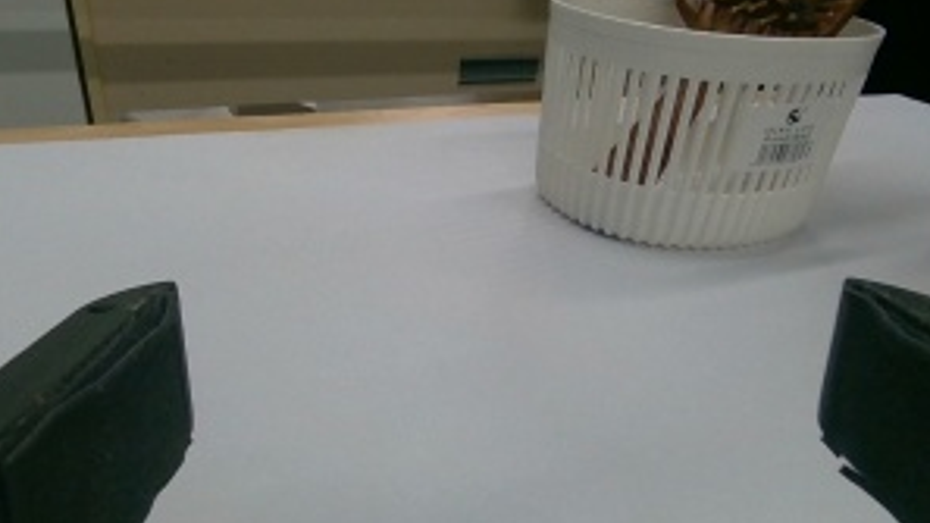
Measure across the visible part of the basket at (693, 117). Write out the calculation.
Real span ≈ 15.2 cm
Edge pixels: (552, 16), (822, 182)
Span in the image = √((822 - 552)² + (182 - 16)²) = 317 px
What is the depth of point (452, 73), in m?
1.604
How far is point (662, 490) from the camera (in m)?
0.193
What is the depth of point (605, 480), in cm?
19.6
